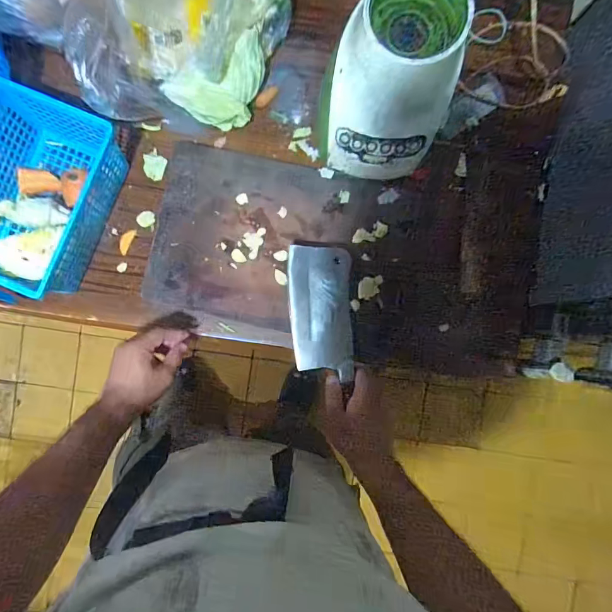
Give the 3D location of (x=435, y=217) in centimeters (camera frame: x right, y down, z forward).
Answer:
(18.2, -12.5, 61.0)

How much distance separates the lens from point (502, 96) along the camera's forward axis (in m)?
0.646

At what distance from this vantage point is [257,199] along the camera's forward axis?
59.8 cm

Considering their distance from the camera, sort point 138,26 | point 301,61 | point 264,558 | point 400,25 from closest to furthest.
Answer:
point 264,558 < point 400,25 < point 138,26 < point 301,61

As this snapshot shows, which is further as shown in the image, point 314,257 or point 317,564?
point 314,257

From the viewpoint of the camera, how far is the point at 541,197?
2.143 feet

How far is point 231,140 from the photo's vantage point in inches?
23.83

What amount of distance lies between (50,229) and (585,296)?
0.722 meters

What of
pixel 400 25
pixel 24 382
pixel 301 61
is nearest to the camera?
pixel 400 25

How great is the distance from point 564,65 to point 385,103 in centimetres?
32.0

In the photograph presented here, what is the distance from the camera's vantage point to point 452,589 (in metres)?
0.373

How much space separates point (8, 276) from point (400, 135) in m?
0.537

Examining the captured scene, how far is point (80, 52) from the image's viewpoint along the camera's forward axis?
17.73 inches

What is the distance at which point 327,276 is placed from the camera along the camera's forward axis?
1.815 feet

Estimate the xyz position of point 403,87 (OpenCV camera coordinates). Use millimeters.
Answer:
(107, -249, 493)

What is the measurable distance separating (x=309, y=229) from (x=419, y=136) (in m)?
0.182

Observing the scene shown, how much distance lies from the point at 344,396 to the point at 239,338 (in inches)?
7.04

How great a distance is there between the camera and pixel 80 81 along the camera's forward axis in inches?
18.07

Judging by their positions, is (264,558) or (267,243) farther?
(267,243)

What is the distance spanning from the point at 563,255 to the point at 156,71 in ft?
2.090

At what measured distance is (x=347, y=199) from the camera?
61.1cm

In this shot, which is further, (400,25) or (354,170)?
(354,170)

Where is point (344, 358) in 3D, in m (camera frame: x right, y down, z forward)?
(0.048, 0.073, 0.537)
